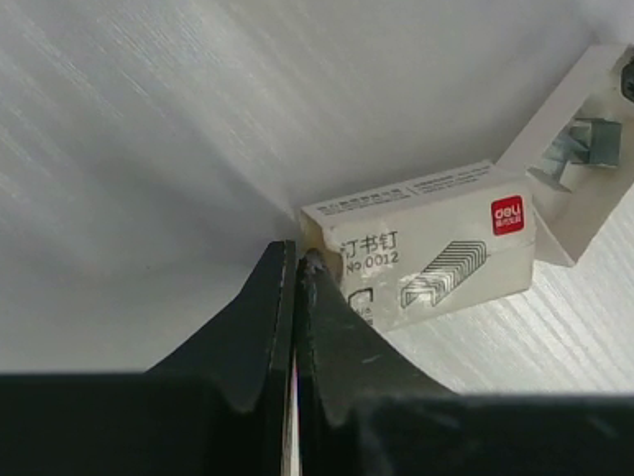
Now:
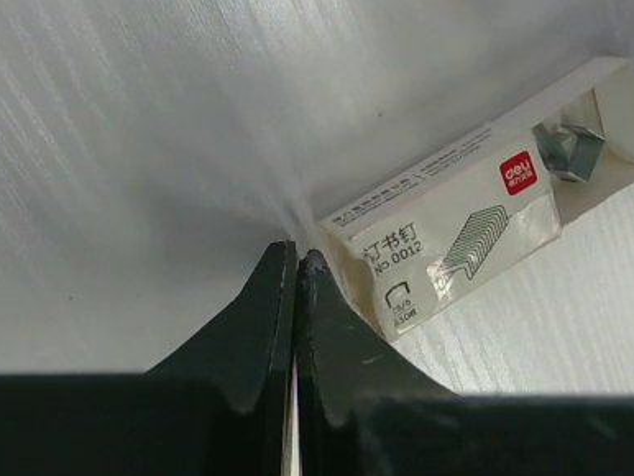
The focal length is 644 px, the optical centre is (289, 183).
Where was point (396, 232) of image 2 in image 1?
moved
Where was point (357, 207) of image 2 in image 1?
moved
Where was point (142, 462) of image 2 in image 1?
on the gripper
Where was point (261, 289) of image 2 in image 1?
on the gripper
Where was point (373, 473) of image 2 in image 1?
on the gripper
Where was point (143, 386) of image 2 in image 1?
on the gripper
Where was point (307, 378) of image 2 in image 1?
on the gripper
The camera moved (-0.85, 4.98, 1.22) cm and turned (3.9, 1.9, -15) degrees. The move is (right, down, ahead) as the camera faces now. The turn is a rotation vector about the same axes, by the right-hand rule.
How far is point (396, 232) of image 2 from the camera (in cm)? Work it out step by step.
Match in image 1: it moved, so can't triangulate
Estimated depth ≈ 13.7 cm
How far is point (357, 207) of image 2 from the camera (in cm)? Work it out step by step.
Match in image 1: it moved, so can't triangulate
Estimated depth ≈ 14.7 cm
